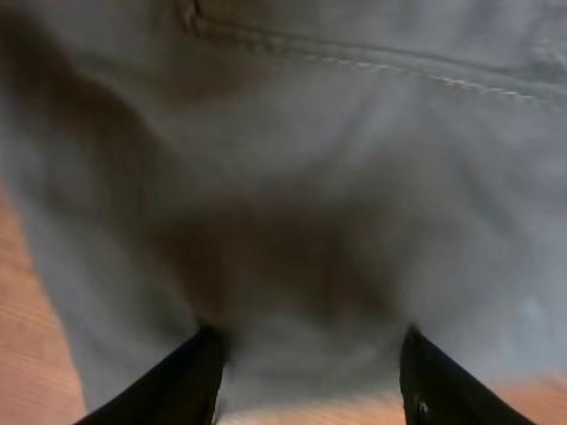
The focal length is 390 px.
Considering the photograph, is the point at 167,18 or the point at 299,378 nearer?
the point at 167,18

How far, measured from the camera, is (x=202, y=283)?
0.536ft

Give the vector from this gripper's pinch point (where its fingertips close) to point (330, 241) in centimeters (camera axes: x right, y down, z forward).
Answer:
(1.2, -2.2, 5.9)

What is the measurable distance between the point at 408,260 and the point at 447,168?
41mm

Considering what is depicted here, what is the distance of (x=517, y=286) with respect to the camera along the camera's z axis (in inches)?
6.27

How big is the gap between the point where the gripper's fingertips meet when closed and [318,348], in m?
0.084

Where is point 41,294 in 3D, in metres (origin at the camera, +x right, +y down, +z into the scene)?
(-0.104, 0.036, 0.173)

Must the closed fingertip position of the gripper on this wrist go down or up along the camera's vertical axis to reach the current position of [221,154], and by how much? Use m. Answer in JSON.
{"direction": "up", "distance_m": 0.055}

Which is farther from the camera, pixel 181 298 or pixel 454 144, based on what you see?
pixel 181 298

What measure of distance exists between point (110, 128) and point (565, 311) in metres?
0.205

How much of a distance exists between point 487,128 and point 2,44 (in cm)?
16.9

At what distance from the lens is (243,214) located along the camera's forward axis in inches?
5.95

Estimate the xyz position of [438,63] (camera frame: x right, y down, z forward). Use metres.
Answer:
(0.054, -0.052, 0.129)

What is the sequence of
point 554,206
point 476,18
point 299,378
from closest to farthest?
1. point 476,18
2. point 554,206
3. point 299,378

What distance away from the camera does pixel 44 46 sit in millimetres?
133

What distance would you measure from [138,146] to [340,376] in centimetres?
13.4

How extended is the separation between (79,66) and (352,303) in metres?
0.136

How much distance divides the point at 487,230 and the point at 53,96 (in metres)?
0.170

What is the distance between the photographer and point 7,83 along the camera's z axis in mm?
138

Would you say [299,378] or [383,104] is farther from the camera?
[299,378]

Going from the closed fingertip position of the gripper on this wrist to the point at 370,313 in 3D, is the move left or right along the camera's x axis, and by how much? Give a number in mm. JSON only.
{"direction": "right", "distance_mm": 31}

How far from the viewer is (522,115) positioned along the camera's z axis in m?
0.134

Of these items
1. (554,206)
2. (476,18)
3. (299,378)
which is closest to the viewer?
(476,18)

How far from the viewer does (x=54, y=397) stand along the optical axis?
0.644 ft

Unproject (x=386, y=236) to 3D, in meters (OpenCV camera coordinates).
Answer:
(0.042, 0.010, 0.152)

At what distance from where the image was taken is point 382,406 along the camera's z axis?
188 millimetres

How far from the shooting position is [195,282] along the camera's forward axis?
0.163 m
